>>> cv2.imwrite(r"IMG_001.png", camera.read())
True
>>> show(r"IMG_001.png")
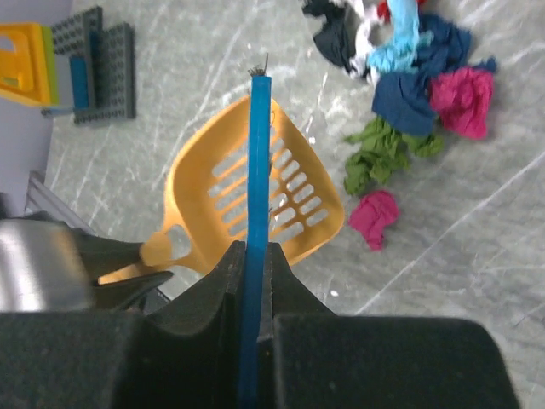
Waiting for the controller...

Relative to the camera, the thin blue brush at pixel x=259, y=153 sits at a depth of 14.5 centimeters.
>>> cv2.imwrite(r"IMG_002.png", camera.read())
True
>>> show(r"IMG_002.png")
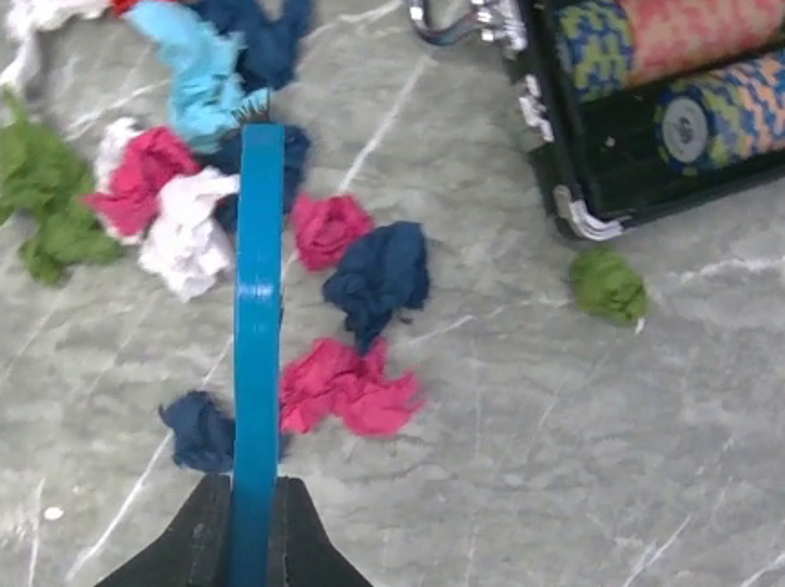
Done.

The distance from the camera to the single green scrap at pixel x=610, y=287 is 35.8 centimeters.
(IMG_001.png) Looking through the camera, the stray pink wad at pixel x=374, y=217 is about 29.6 centimeters away.
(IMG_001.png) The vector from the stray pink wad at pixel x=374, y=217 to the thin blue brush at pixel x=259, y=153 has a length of 17.8 centimeters.
